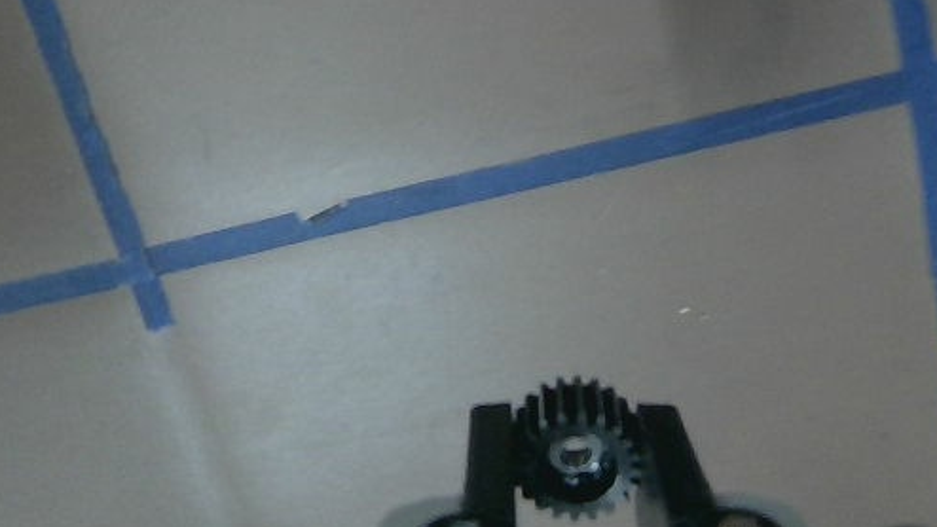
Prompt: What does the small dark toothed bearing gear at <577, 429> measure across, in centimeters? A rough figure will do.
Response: Probably around 2 cm.

